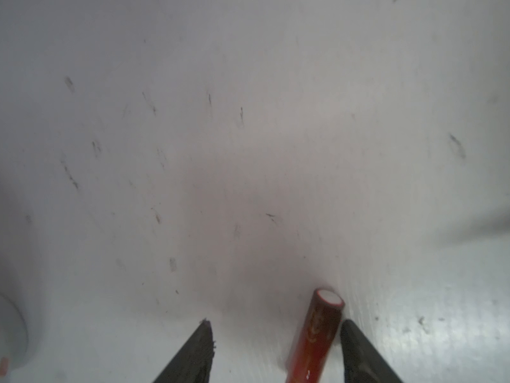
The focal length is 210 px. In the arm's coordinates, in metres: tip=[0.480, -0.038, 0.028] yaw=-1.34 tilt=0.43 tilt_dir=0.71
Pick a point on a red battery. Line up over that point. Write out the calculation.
Red battery: pixel (323, 318)
Where the gripper would land: (263, 305)
Offset right in the image ≈ 0.028 m
Offset up in the image ≈ 0.005 m (as if seen from straight overhead; perspective puts the point's pixel below the landing spot)
Image right, in the arm's axes = (cos(yaw), sin(yaw)) = (cos(-1.34), sin(-1.34)) = (0.229, -0.973)
Image up, in the arm's axes = (-sin(yaw), cos(yaw)) = (0.973, 0.229)
Move = offset right · image right + offset up · image up = 0.028 · (0.229, -0.973) + 0.005 · (0.973, 0.229) = (0.011, -0.026) m
Target = tip + move = (0.480, -0.038) + (0.011, -0.026) = (0.491, -0.064) m
Distance to move = √(0.011² + (-0.026)²) = 0.028 m
Already lined up (within 0.02 m)? 0.028 ≥ 0.02, so no
